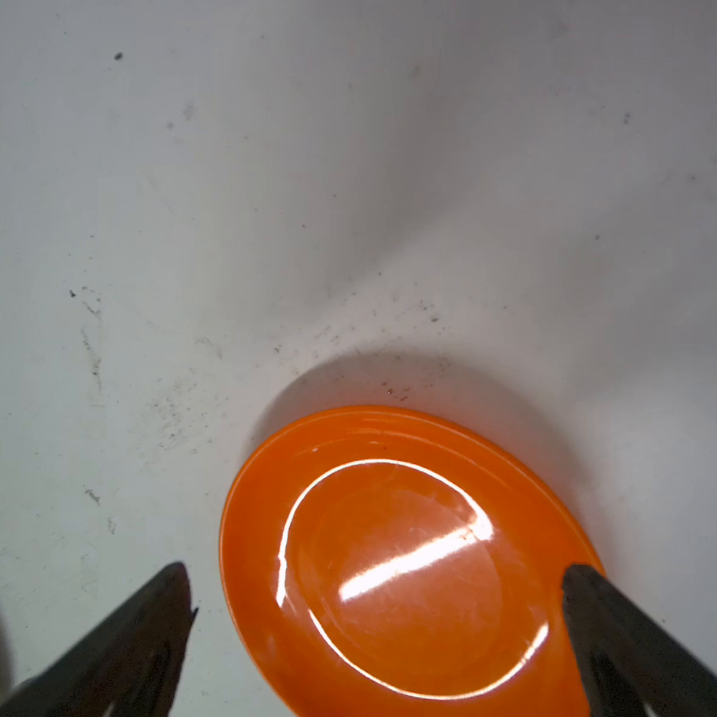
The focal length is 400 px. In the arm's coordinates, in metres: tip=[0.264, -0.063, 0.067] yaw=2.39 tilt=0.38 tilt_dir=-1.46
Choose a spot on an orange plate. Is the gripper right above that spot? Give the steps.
Orange plate: pixel (406, 560)
Where the gripper would land: (415, 473)
Error right in the picture ≈ -0.003 m
Error up in the picture ≈ -0.036 m
Picture right, in the arm's axes = (cos(yaw), sin(yaw)) = (cos(2.39), sin(2.39)) = (-0.731, 0.683)
Picture up, in the arm's axes = (-sin(yaw), cos(yaw)) = (-0.683, -0.731)
Move = error right × picture right + error up × picture up = -0.003 × (-0.731, 0.683) + (-0.036) × (-0.683, -0.731) = (0.027, 0.024) m
Goal = tip + move = (0.264, -0.063) + (0.027, 0.024) = (0.291, -0.039) m
Length of the move = √(0.027² + 0.024²) = 0.036 m
Lined up (within 0.02 m)? 0.036 ≥ 0.02, so no
